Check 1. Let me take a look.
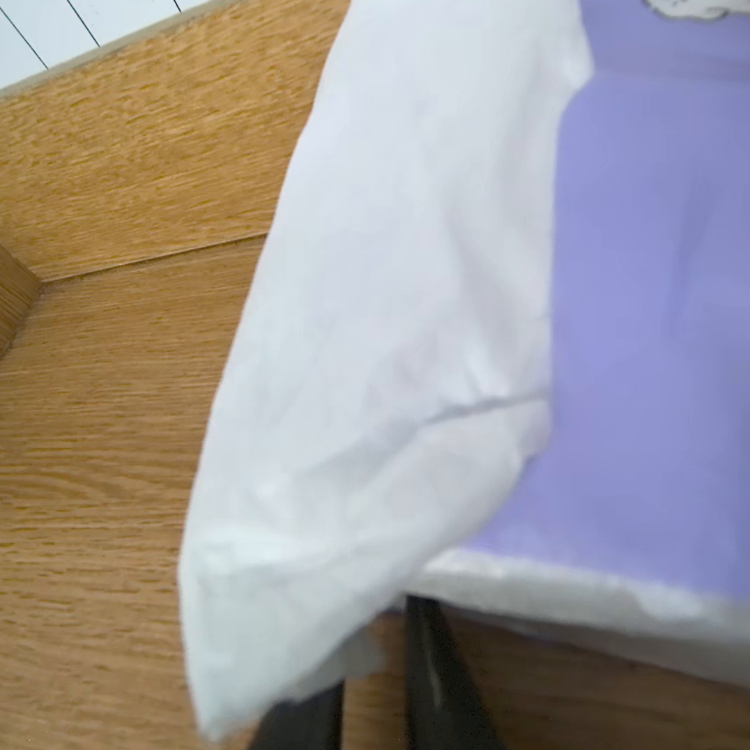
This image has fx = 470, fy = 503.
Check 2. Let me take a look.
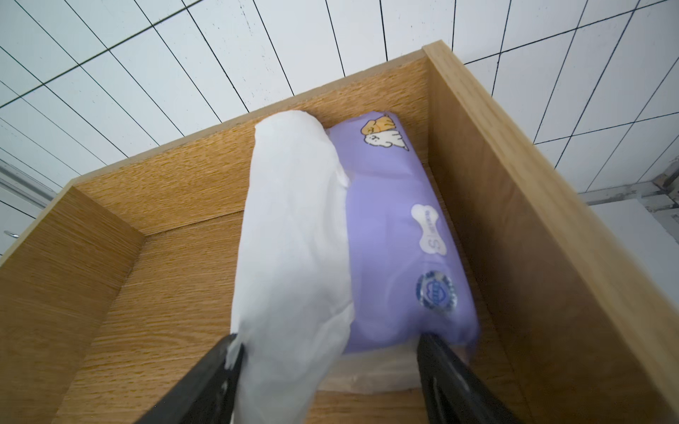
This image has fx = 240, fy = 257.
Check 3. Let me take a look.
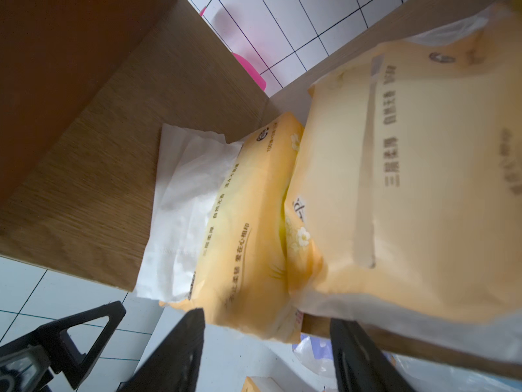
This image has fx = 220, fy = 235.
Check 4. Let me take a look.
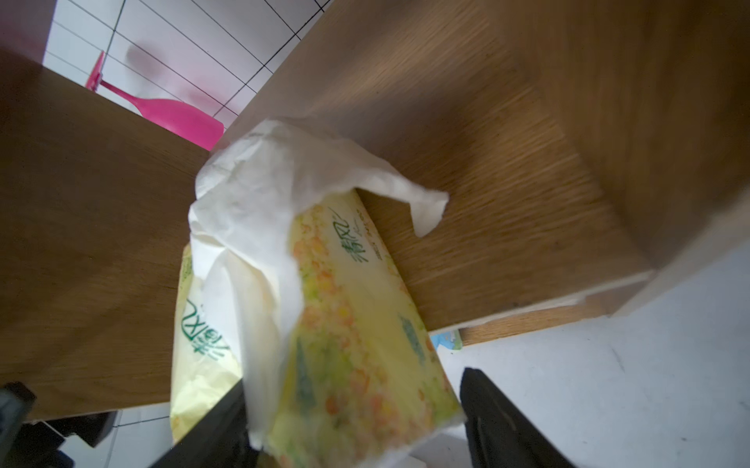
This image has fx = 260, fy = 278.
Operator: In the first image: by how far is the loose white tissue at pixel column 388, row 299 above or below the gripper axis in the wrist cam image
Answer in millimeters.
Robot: up by 60
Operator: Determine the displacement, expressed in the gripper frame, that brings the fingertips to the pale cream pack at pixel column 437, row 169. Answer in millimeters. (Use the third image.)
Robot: right by 47, up by 67, back by 4
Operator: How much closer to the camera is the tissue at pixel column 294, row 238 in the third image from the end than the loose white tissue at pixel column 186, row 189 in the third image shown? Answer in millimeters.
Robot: 57
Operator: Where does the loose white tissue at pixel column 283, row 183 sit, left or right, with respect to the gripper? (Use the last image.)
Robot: left
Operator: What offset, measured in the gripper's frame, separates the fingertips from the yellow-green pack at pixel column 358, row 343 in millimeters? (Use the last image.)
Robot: left by 3, up by 28, back by 8
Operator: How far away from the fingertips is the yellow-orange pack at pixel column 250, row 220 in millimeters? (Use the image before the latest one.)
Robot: 44
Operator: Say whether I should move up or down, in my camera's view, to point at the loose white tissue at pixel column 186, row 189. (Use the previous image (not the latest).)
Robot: up
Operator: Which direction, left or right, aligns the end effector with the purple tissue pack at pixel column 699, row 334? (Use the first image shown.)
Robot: right
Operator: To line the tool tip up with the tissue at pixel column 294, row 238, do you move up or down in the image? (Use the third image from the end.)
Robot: up
